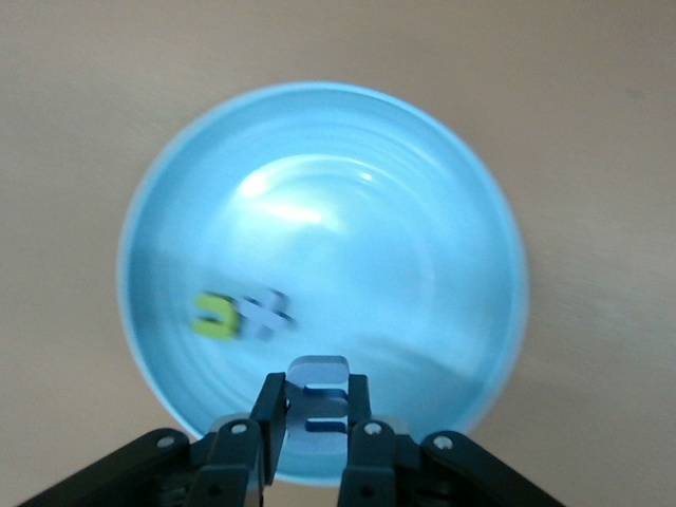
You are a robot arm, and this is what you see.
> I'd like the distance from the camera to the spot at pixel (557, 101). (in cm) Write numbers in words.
Twenty-one centimetres.
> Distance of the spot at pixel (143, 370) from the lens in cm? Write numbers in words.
Twenty-one centimetres.
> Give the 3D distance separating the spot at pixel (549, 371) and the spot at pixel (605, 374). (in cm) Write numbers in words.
Three centimetres.
